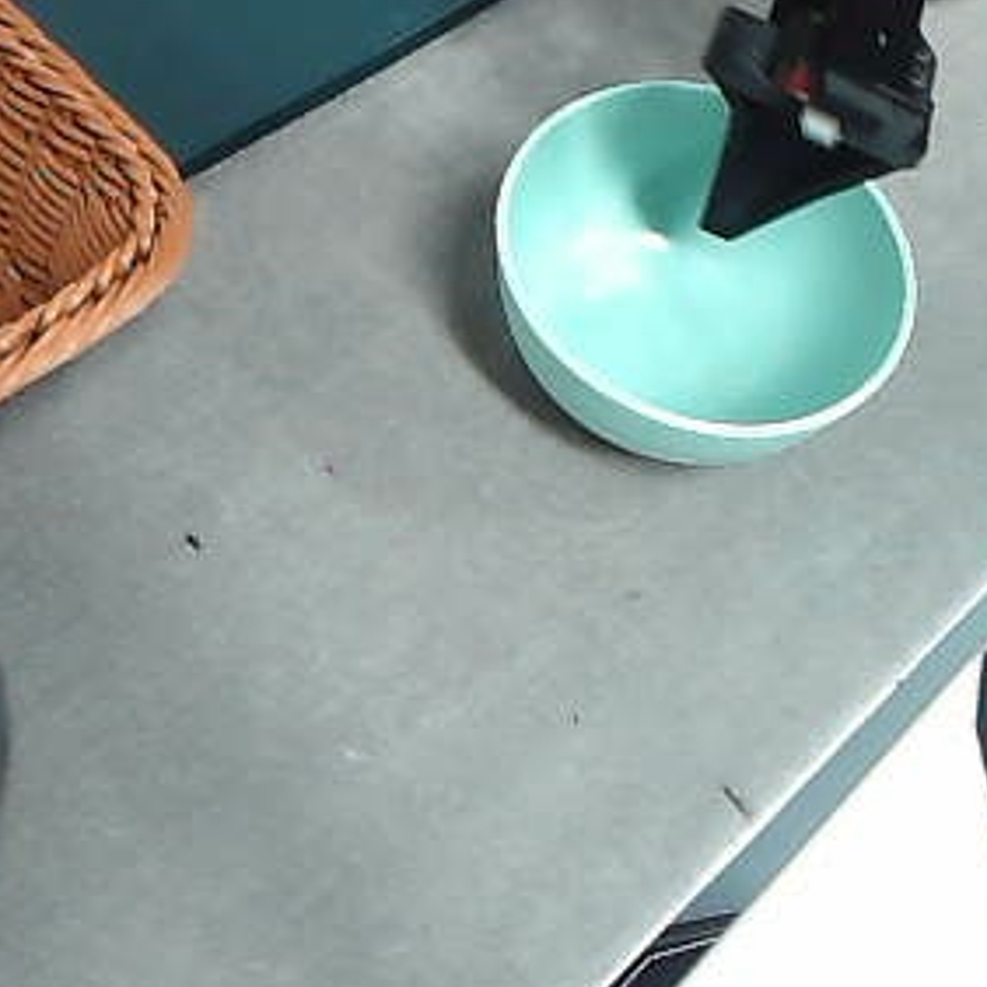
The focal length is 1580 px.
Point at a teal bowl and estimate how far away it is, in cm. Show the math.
Position in the image: (694, 344)
Edges: (507, 168), (866, 394)
Size in pixels = √((866 - 507)² + (394 - 168)²) = 424 px
Real size ≈ 11.8 cm
Distance from the camera = focal length · real size / size in pixels = 1580 · 11.8 / 424 = 44.0 cm
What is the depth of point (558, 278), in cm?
48.3
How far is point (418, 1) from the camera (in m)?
0.55
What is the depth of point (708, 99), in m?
0.48
